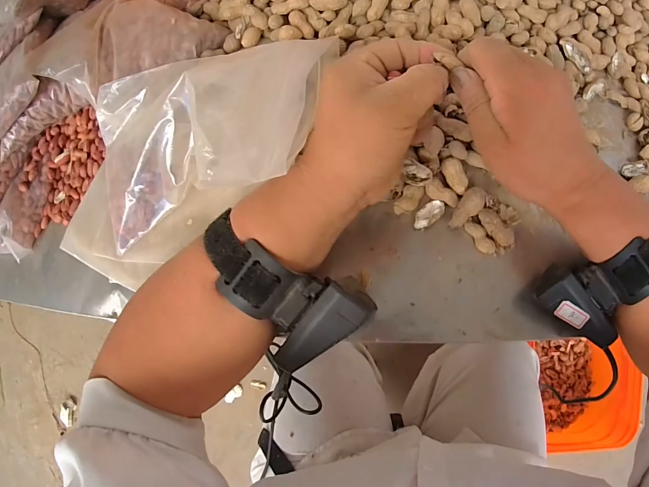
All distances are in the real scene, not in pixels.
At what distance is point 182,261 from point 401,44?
18.6cm

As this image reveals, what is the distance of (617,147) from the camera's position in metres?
0.267

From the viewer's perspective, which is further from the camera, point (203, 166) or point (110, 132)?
point (110, 132)

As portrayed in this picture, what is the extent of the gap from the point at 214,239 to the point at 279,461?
375mm

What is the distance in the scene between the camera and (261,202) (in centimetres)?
20.5

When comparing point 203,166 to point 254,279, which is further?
point 203,166

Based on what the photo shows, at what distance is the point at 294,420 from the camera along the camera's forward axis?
47.2 cm

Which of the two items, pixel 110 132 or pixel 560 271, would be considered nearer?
pixel 560 271

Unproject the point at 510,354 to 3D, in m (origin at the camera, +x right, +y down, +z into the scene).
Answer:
(0.269, 0.164, 0.479)

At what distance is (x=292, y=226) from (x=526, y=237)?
177 millimetres

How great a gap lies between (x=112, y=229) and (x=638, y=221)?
398 millimetres

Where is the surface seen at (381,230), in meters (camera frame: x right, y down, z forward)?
(0.042, -0.010, 0.274)

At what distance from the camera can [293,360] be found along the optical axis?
0.228 meters

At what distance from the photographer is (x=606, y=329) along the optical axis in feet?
0.644

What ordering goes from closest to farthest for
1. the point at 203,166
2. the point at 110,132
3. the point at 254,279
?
the point at 254,279 < the point at 203,166 < the point at 110,132

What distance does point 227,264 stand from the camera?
7.97 inches

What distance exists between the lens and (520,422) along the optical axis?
0.415m

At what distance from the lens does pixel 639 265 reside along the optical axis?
16.1 cm

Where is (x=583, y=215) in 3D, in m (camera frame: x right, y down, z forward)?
(0.146, -0.018, 0.175)

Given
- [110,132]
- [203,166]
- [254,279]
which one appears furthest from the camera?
[110,132]

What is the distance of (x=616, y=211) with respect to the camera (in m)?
0.167

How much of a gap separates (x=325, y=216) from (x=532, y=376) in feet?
1.496

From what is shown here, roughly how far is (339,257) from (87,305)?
243mm
